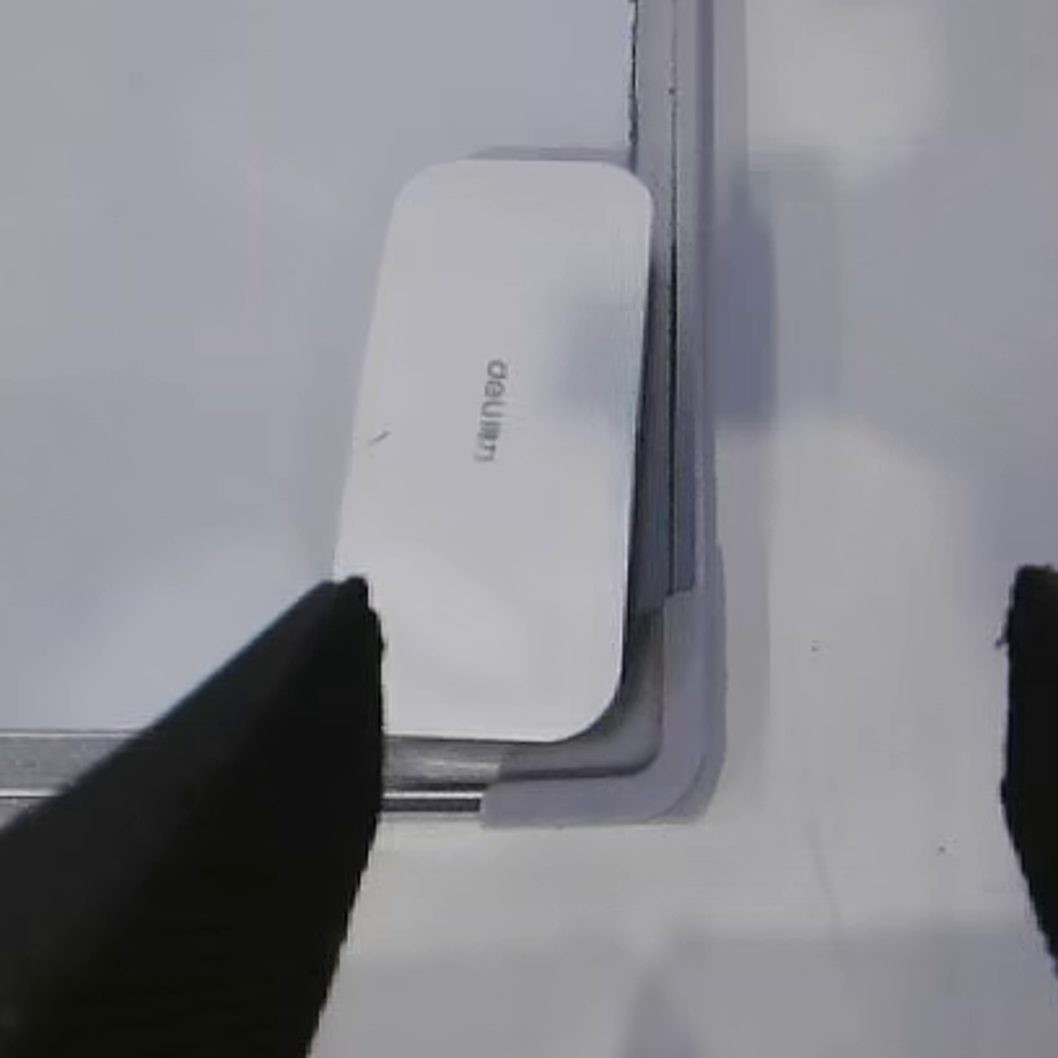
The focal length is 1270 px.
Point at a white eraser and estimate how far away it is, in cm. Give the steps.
Pixel: (499, 398)
Edges: (470, 736), (511, 162)
Apparent size = sqrt((511 - 470)^2 + (736 - 162)^2) = 575 px
Physical size ≈ 13.4 cm
Distance from the camera = focal length * physical size / apparent size = 1270 * 13.4 / 575 = 29.6 cm
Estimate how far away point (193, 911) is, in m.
0.082
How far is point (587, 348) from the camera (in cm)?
28.2
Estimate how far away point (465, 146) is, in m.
0.338
